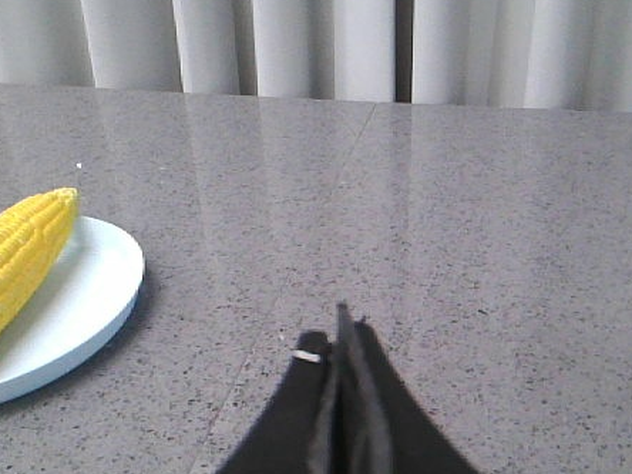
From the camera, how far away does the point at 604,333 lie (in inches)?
15.46

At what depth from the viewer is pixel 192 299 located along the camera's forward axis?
1.428 feet

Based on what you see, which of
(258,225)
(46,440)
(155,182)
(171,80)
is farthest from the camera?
(171,80)

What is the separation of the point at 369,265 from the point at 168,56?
0.463 m

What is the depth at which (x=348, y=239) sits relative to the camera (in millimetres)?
492

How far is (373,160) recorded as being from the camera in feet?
2.001

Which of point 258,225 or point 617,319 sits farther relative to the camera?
point 258,225

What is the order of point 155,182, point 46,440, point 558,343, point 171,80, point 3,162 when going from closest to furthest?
point 46,440 → point 558,343 → point 155,182 → point 3,162 → point 171,80

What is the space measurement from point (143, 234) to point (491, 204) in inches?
10.24

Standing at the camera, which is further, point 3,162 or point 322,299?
point 3,162

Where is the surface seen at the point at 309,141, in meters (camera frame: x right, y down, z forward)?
(-0.006, -0.089, 0.650)

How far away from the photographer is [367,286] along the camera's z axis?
440mm

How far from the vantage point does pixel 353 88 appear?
758mm

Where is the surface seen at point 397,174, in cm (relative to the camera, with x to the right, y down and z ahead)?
(6.8, -5.2, 58.2)

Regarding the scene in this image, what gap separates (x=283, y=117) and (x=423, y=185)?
0.206 metres

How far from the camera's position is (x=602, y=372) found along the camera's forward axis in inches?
14.38

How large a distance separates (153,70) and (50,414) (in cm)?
54.2

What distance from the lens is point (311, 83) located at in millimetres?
783

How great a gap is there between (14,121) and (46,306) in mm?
370

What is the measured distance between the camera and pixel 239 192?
0.563 metres

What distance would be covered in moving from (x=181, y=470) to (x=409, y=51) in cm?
53.9

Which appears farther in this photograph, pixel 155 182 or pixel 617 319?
pixel 155 182

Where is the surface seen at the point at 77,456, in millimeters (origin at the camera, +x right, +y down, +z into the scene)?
(-108, 99, 331)
